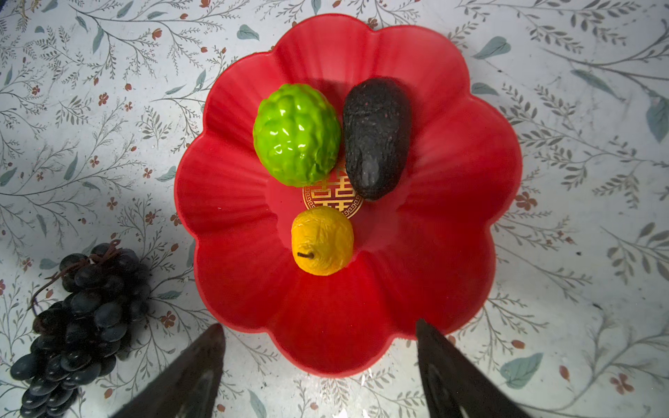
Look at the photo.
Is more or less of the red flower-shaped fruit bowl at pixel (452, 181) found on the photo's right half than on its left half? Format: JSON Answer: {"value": "more"}
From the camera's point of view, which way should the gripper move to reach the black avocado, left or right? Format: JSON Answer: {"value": "right"}
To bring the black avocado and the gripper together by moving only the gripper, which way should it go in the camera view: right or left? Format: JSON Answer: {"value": "right"}
